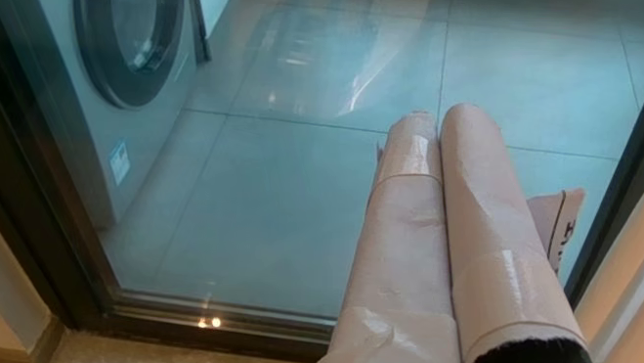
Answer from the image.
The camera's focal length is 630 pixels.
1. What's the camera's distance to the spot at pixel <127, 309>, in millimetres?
The camera is 1378 millimetres from the spot at pixel <127, 309>.
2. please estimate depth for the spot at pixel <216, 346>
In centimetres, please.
Depth: 135.8 centimetres.
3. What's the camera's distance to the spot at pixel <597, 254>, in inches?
That's 40.4 inches.
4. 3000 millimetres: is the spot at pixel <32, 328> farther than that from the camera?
No
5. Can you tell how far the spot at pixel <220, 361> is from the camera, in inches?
Roughly 51.4 inches.
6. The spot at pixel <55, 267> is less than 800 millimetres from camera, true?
No
